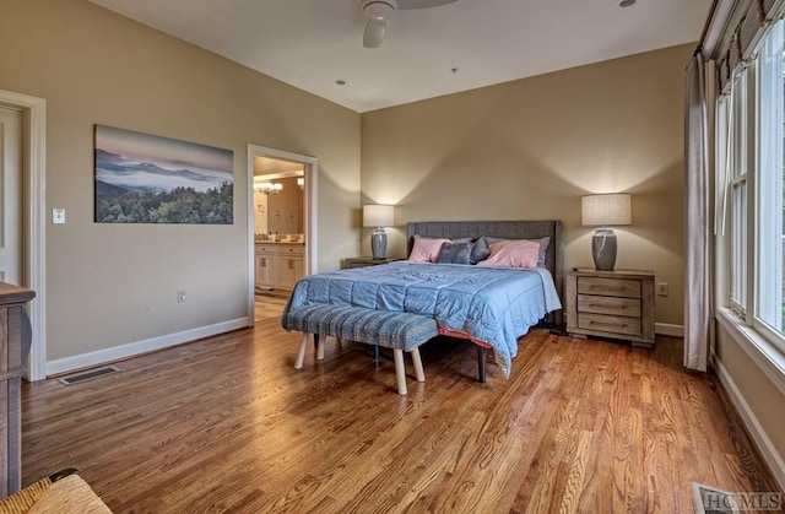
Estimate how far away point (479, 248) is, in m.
4.531
